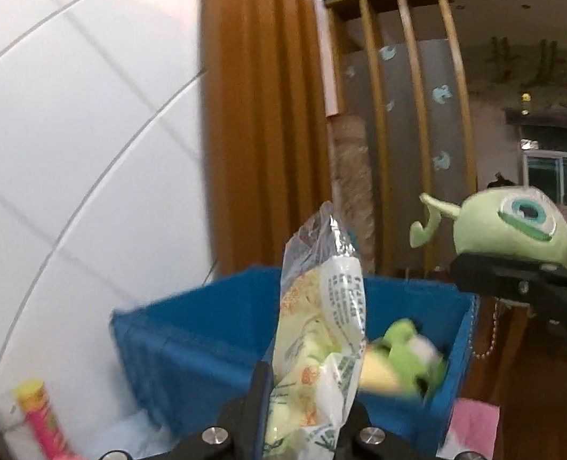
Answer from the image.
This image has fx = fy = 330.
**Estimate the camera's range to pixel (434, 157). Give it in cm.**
Roughly 141.2 cm from the viewpoint.

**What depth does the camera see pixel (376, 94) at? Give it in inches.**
The depth is 58.2 in.

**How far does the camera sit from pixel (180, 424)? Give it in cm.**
Roughly 43.0 cm.

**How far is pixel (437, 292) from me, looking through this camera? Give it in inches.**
Its depth is about 22.2 in.

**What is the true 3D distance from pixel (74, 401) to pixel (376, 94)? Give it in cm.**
Straight line: 167.8 cm.

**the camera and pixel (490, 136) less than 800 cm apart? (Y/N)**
Y.

